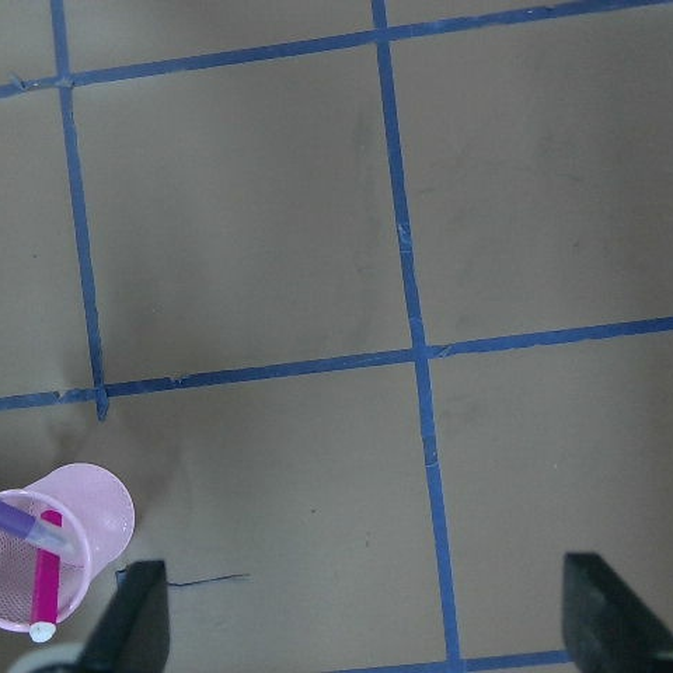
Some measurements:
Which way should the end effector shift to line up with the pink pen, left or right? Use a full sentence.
Aligning the TCP with the pink pen requires a shift to the left.
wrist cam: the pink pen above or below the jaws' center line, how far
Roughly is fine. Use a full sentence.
To bring the jaws onto the pink pen vertically in the wrist view, the gripper should travel 13cm down.
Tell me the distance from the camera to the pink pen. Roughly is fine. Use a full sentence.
In camera coordinates, the pink pen has a depth of 42cm.
